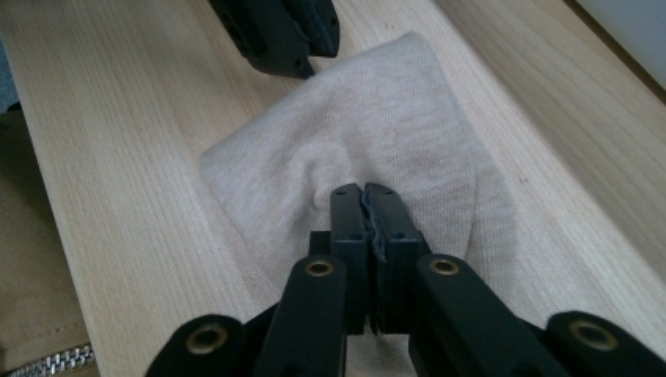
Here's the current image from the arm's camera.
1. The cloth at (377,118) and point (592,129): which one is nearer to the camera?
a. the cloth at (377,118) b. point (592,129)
a.
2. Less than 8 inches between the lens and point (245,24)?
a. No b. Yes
b.
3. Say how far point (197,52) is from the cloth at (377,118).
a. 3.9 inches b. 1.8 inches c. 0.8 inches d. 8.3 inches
a.
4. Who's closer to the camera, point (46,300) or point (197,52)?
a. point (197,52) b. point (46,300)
b.
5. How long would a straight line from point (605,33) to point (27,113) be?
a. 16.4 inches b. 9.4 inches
b.
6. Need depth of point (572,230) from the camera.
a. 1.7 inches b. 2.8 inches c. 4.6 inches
c.
